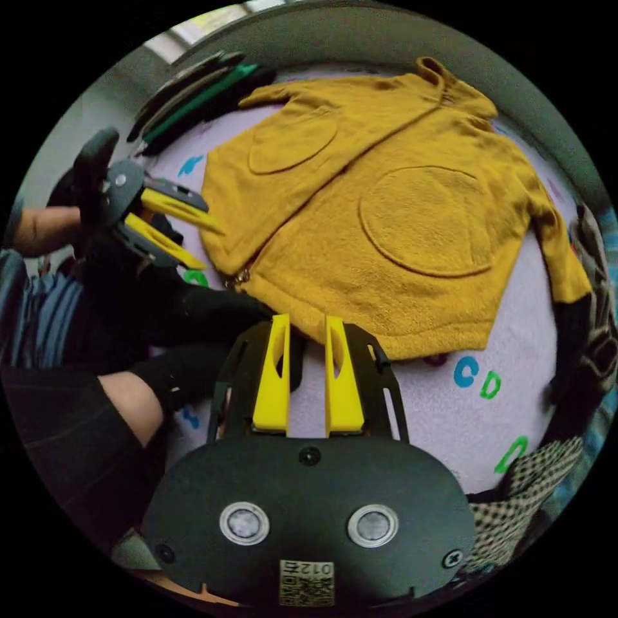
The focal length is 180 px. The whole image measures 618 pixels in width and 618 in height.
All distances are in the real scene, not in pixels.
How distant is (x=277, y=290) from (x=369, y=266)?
0.10 m

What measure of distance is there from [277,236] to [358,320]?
4.86 inches

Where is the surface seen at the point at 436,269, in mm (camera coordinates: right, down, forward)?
(123, -45, 148)

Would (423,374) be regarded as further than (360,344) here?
Yes

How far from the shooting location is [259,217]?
0.634 ft

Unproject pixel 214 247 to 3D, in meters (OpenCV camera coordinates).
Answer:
(-0.123, -0.088, 0.205)

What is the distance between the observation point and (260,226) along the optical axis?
0.19 meters

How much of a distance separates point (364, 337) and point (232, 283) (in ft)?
0.56

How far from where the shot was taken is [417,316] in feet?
0.49

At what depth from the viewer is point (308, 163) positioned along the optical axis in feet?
0.61

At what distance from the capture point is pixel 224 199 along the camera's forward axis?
0.697 feet

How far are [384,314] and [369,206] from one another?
117 mm

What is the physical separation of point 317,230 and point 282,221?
0.04 metres

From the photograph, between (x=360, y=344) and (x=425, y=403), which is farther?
(x=425, y=403)

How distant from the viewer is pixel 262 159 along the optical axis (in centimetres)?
20.3

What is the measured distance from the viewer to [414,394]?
16.1cm

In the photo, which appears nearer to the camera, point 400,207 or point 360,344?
point 360,344

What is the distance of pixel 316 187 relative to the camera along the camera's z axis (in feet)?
0.59

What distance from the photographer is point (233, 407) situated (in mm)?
62

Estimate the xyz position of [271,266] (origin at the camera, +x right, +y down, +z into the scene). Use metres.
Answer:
(-0.041, -0.053, 0.188)

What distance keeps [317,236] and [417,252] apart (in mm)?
105
